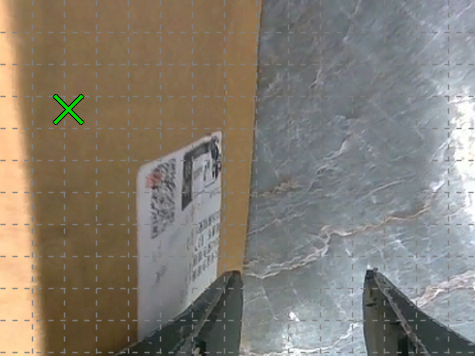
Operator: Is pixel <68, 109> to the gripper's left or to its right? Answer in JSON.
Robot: {"estimate": "left"}
